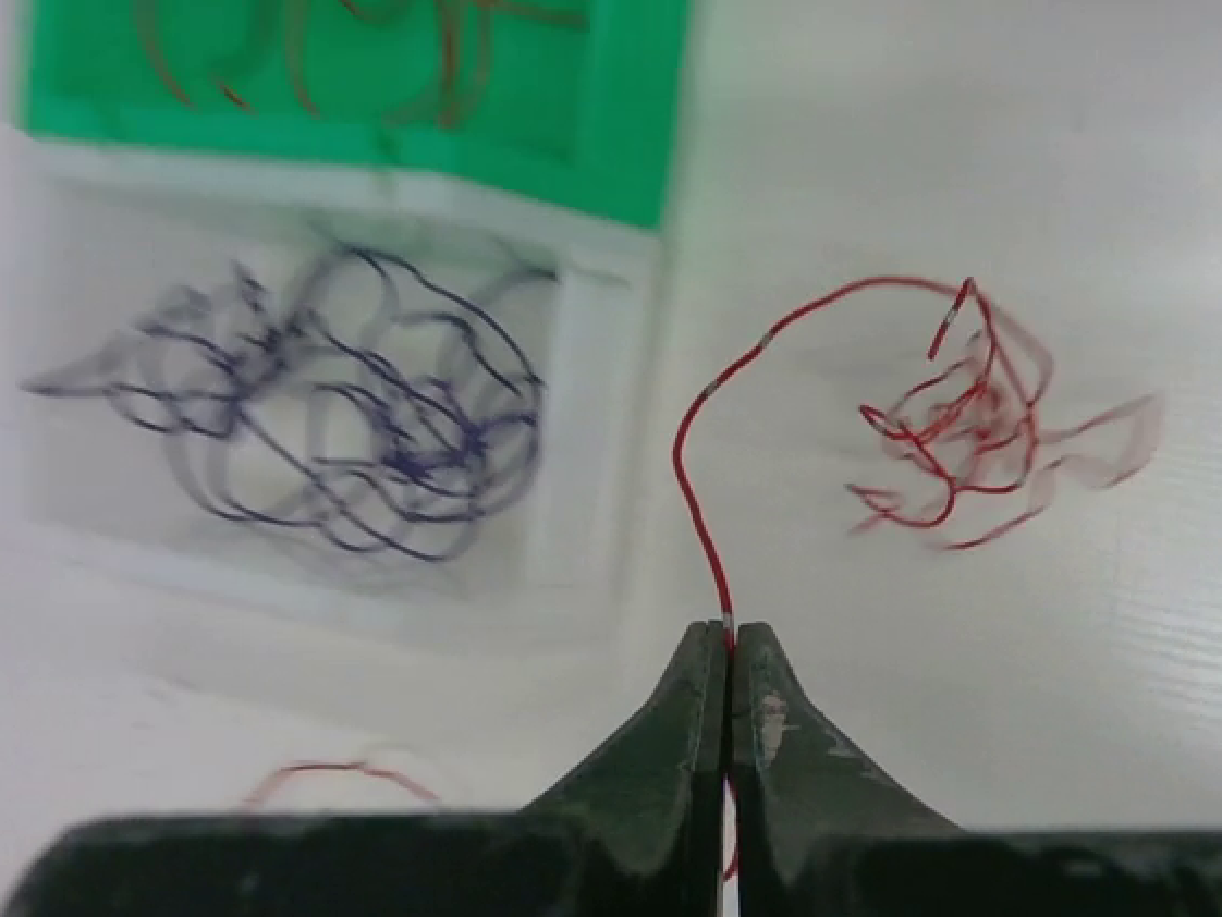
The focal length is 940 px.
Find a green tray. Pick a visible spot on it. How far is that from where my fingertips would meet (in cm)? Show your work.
Where the fingertips would meet: at (732, 641), depth ≈ 14.9 cm
Green tray: at (155, 72), depth ≈ 29.2 cm
Ahead = object depth - fingertip depth = 29.2 - 14.9 = 14.3 cm
Right of the fingertips ≈ -18.3 cm
Down from the fingertips ≈ -16.0 cm
Distance = √(ahead² + right² + down²) = √(14.3² + (-18.3)² + (-16.0)²) = 28.2 cm
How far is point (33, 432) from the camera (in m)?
0.28
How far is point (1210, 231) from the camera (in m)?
0.26
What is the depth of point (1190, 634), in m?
0.27
